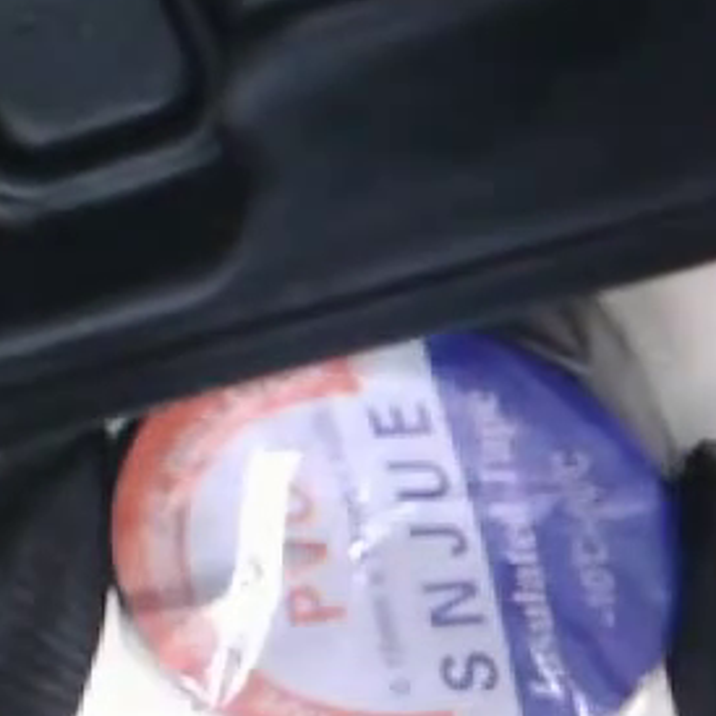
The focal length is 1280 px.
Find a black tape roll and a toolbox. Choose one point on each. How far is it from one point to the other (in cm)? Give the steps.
Black tape roll: at (395, 550), depth: about 10.8 cm
Toolbox: at (320, 16), depth: about 9.4 cm
Gap across the image: about 4.3 cm
Depth gap = 10.8 - 9.4 = 1.4 cm
Distance = sqrt(gap across the image^2 + depth gap^2) = sqrt(4.3^2 + 1.4^2) = 4.5 cm
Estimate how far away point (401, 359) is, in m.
0.104
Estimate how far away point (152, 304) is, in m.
0.099
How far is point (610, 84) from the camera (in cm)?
8.8
